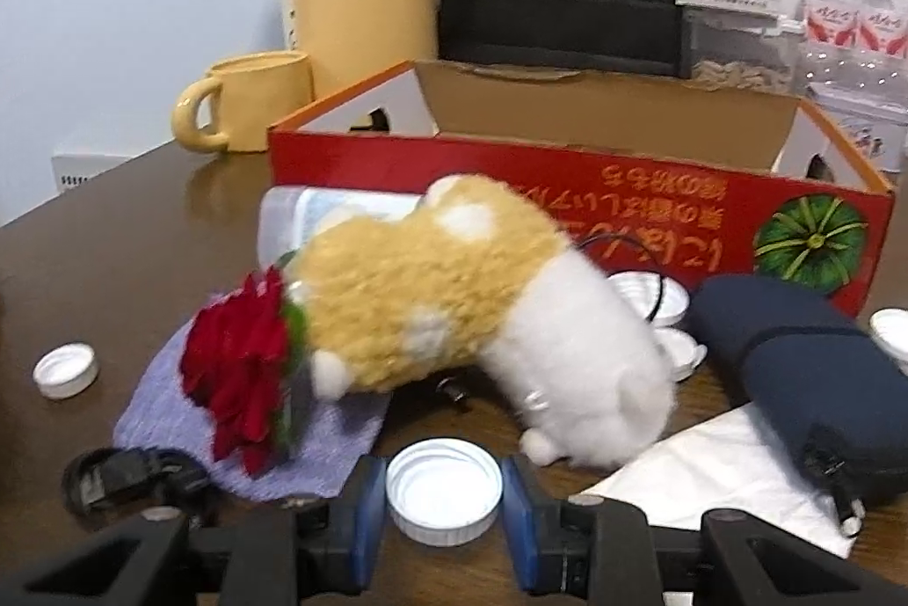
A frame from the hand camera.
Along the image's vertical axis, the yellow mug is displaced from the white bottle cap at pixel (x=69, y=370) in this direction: up.
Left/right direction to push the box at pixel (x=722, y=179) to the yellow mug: left.
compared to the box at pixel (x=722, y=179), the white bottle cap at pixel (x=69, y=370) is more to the left in this shot.
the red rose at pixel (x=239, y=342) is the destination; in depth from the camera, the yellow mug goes closer
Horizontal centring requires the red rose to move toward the right.
